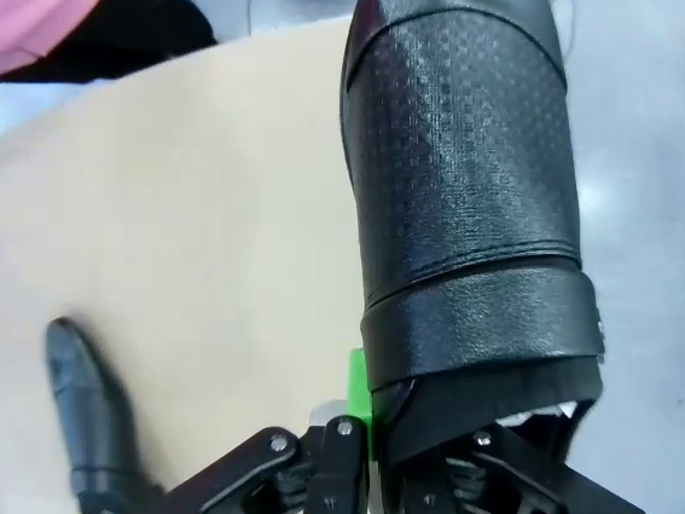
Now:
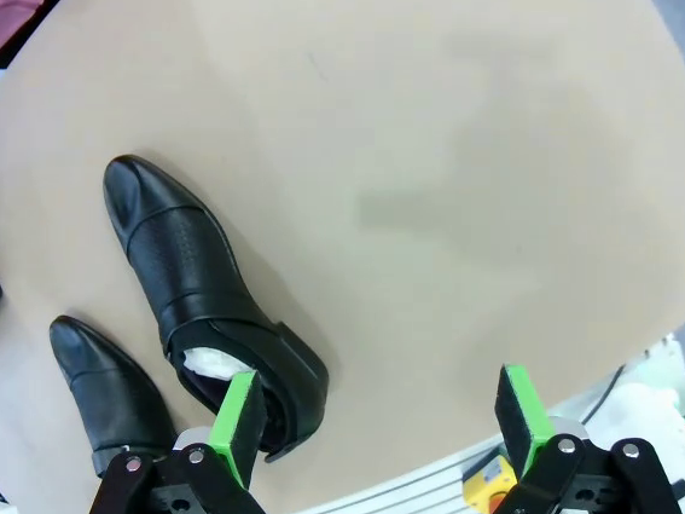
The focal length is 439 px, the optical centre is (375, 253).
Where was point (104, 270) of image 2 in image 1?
[28, 379]
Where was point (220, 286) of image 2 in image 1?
[120, 467]
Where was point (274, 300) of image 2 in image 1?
[158, 470]
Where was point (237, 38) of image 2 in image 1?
[182, 267]
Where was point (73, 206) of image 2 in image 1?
[12, 316]
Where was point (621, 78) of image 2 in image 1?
hidden
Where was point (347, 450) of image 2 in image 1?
out of view
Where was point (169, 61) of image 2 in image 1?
[121, 252]
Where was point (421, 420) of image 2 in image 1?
out of view
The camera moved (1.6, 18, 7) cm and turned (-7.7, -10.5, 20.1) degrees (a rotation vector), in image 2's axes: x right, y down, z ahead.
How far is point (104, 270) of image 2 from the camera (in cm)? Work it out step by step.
In image 1: (28, 379)
Lens distortion: too large to triangulate
Depth ≈ 37.3 cm
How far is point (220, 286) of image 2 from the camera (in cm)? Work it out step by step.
In image 1: (120, 467)
Lens distortion: too large to triangulate
Depth ≈ 30.1 cm
